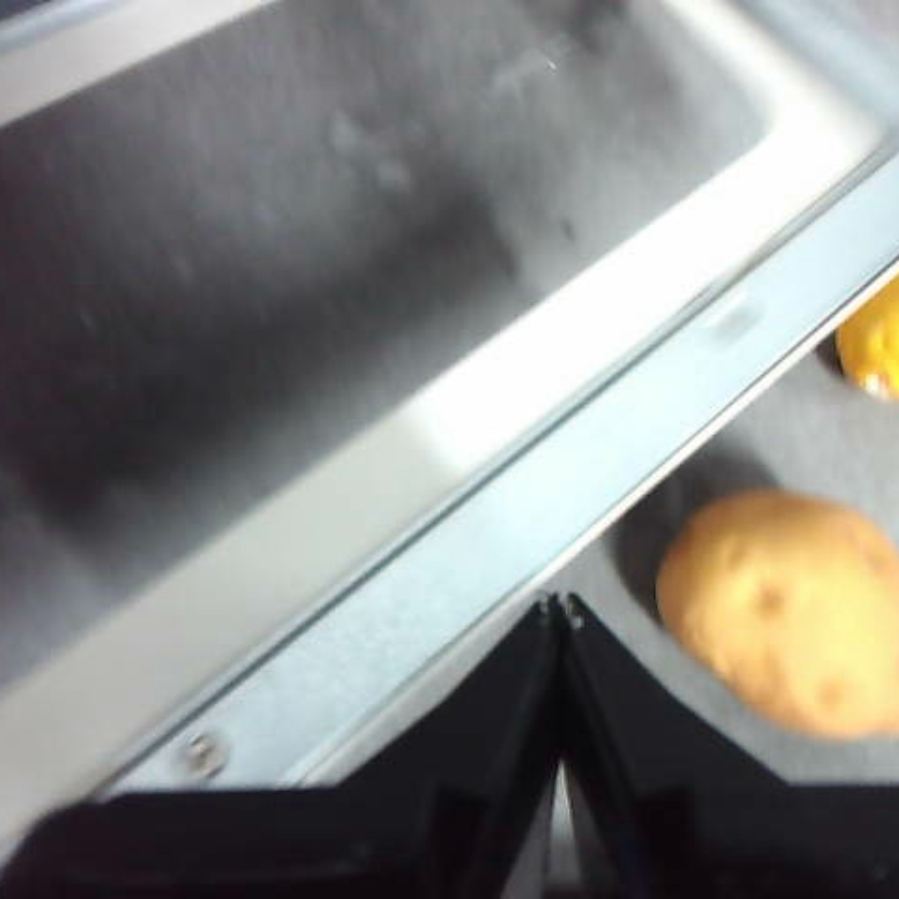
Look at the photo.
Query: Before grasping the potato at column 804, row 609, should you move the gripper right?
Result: yes
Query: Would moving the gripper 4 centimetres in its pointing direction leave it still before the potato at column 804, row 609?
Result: yes
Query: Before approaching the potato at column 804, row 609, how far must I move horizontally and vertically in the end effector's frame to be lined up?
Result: 6.5 centimetres right, 4.9 centimetres down
